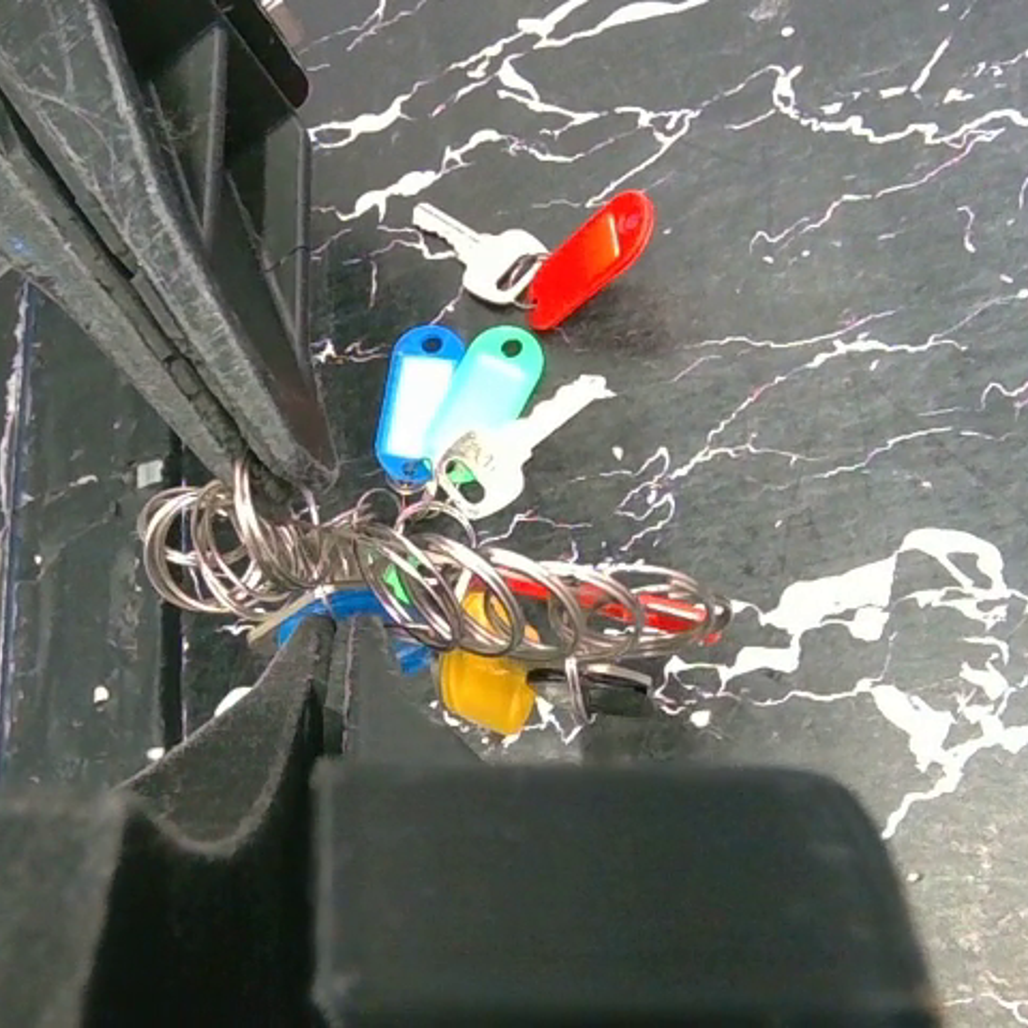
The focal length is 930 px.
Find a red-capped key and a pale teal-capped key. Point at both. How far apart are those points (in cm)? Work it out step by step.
Red-capped key: pixel (607, 245), depth: about 24.3 cm
Pale teal-capped key: pixel (500, 369), depth: about 26.1 cm
Difference in the image plane: about 3.9 cm
Depth difference = 26.1 - 24.3 = 1.8 cm
Straight-line distance = sqrt(difference in the image plane^2 + depth difference^2) = sqrt(3.9^2 + 1.8^2) = 4.3 cm
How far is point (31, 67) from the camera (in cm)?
11.6
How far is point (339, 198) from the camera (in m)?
0.315
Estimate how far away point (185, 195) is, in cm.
13.1
